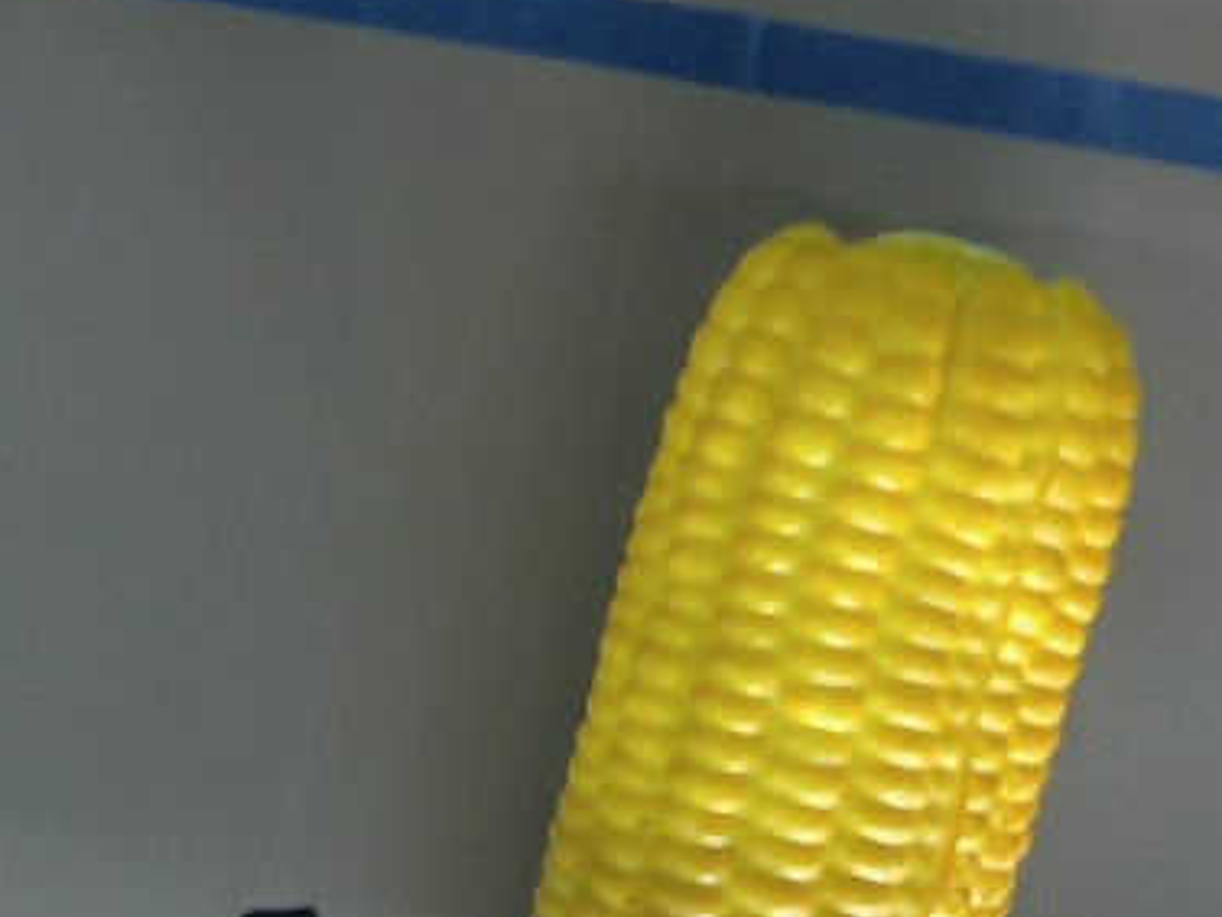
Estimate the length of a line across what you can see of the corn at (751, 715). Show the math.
Actual size ≈ 4.8 cm
Opposite edges: (596, 675), (1039, 791)
Size in the image = √((1039 - 596)² + (791 - 675)²) = 458 px
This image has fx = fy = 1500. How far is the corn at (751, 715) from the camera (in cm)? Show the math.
Depth = focal length × actual size / size in the image = 1500 × 4.8 / 458 = 15.7 cm
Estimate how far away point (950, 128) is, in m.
0.19
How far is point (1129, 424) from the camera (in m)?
0.16
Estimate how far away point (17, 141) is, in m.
0.19
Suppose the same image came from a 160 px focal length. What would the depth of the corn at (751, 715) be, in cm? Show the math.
Depth = focal length × actual size / size in the image = 160 × 4.8 / 458 = 1.7 cm
